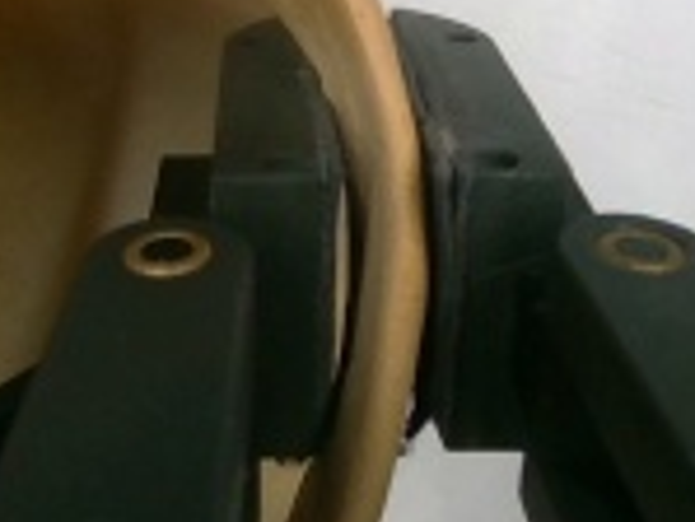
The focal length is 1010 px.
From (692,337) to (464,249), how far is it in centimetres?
2.1

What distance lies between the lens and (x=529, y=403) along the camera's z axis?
0.09 m

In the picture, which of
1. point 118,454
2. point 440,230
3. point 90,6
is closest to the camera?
point 118,454

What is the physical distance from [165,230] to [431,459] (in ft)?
0.25

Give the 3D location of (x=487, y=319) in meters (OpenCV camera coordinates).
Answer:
(0.012, 0.005, 0.087)

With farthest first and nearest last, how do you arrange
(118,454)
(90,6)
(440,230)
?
(90,6) → (440,230) → (118,454)

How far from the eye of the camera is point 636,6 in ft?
0.49

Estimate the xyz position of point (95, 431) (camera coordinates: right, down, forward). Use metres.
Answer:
(-0.015, 0.010, 0.061)

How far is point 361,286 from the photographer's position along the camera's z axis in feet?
0.30

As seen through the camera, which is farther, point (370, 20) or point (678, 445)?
point (370, 20)

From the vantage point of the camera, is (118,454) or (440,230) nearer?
(118,454)

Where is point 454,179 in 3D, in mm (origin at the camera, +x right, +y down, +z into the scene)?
(9, -7, 85)

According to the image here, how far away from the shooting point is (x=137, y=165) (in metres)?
0.14

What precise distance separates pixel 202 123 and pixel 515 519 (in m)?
0.07

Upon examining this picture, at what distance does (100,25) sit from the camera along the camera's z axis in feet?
0.44

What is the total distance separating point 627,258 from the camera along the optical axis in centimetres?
7.9

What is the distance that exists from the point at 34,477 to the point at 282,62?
57 millimetres

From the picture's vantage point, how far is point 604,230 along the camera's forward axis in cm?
8.2

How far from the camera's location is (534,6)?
150mm

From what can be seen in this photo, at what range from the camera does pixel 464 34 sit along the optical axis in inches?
4.26

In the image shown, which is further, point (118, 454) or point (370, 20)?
point (370, 20)
